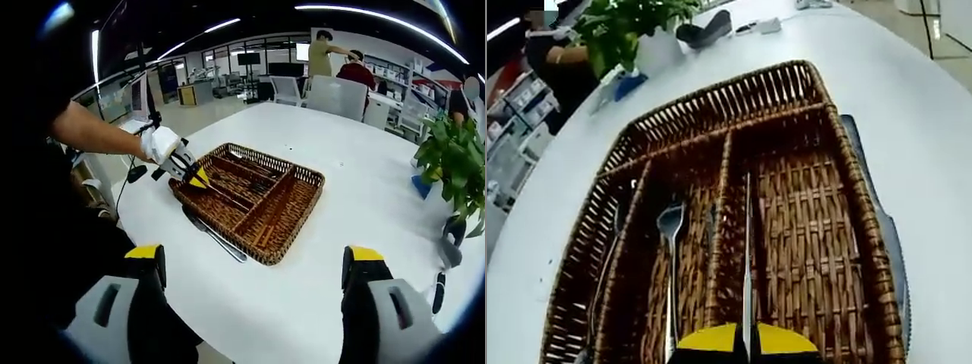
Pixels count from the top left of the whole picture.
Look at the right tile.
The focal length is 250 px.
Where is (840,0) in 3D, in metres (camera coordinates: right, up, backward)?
(1.784, 3.161, -3.170)

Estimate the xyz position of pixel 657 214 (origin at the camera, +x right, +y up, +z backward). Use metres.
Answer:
(-0.067, -0.028, -0.222)

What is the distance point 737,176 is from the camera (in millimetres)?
194

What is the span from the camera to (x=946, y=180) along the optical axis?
5.52 inches

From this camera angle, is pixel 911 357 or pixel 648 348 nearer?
pixel 911 357

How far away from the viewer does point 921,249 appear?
0.122 meters

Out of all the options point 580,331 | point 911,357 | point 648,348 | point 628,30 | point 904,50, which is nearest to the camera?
point 911,357

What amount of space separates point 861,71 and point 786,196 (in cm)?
22.3

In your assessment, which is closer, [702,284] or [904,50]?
[702,284]

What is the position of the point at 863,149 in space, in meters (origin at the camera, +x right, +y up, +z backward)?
(0.114, 0.030, -0.195)

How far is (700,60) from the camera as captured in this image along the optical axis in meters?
0.559

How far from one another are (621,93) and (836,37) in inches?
22.92

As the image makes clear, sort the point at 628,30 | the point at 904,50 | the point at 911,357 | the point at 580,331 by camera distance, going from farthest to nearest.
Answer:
1. the point at 628,30
2. the point at 904,50
3. the point at 580,331
4. the point at 911,357

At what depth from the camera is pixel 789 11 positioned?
0.640 metres

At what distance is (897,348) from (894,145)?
0.174m

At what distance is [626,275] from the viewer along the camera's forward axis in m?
0.168

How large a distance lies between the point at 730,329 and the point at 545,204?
0.545 m

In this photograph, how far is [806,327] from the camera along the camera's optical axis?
0.122 m

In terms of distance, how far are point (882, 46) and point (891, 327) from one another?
16.02 inches

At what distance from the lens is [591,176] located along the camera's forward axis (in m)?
0.397

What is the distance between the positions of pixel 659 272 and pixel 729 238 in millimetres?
81

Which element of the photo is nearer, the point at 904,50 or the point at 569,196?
the point at 904,50

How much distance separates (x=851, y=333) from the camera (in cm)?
10.9
